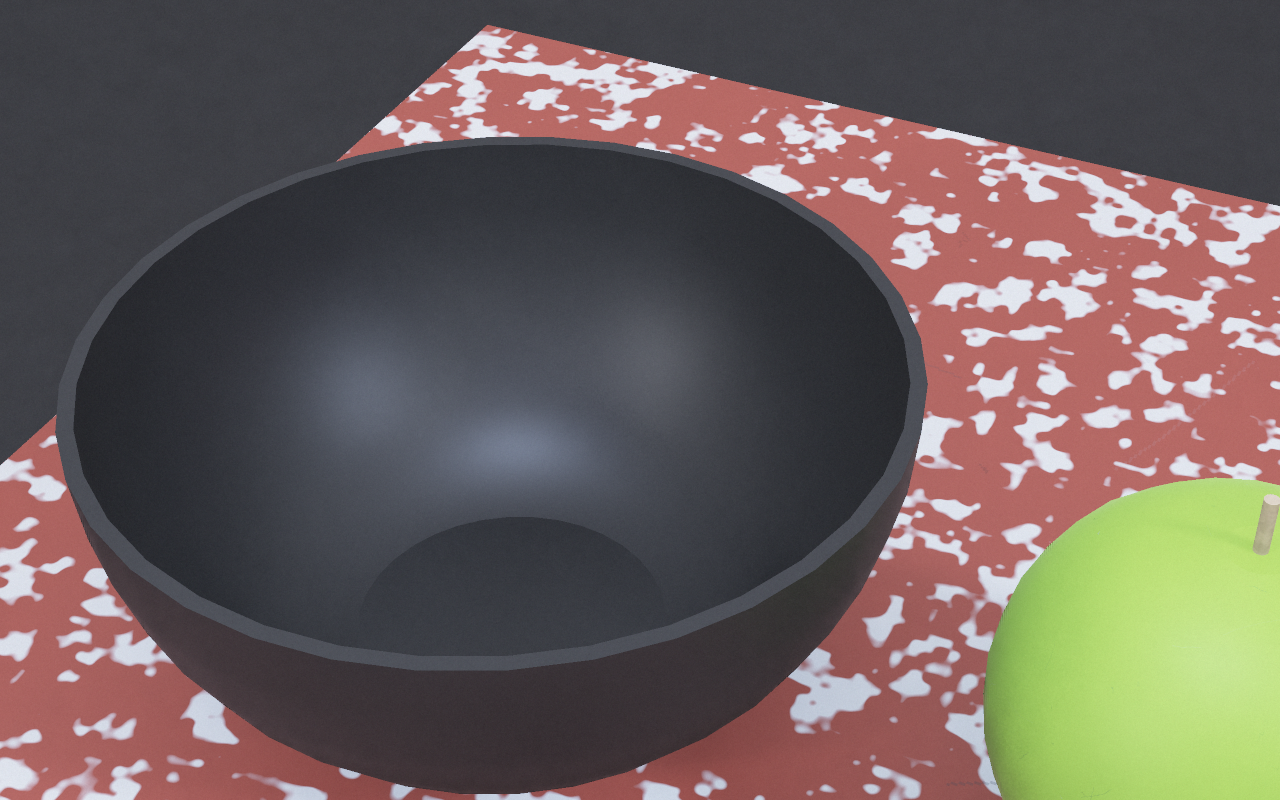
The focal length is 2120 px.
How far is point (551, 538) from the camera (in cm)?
42.9
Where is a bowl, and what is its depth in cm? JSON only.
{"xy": [494, 453], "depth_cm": 44.2}
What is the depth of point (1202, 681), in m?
0.312
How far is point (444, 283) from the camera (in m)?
0.441
